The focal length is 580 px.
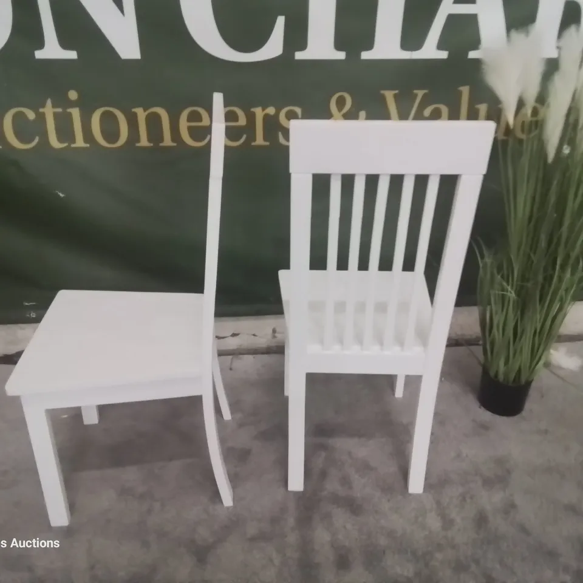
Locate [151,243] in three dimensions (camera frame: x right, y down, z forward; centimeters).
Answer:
(-43, -15, 179)

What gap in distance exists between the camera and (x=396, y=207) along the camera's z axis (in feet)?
5.79

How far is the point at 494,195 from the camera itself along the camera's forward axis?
1.78 meters

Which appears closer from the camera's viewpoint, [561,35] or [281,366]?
[561,35]

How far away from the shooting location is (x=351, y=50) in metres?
1.54

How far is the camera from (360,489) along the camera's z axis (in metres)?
1.47

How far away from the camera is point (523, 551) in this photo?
1.32 meters

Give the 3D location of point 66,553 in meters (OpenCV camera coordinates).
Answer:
(-0.52, 0.60, 1.32)

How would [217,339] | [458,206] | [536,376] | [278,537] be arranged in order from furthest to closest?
[217,339] → [536,376] → [278,537] → [458,206]

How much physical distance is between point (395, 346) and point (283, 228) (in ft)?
2.08

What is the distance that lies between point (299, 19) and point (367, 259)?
75 centimetres

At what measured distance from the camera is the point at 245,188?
1715 millimetres

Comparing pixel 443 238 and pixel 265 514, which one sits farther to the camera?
pixel 443 238

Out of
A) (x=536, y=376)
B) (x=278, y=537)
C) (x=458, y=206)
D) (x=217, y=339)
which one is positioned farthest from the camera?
(x=217, y=339)

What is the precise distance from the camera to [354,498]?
4.75 feet

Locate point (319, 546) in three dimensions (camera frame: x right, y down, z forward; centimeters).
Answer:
(7, 59, 133)

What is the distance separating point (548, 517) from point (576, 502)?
10 centimetres

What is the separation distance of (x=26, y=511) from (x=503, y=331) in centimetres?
132

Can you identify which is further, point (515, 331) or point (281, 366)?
point (281, 366)

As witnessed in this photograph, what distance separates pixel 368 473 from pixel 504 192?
805 millimetres

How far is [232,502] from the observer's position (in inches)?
56.4

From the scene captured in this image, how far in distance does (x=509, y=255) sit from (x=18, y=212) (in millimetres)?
1405

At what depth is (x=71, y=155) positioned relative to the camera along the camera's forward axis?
5.34ft
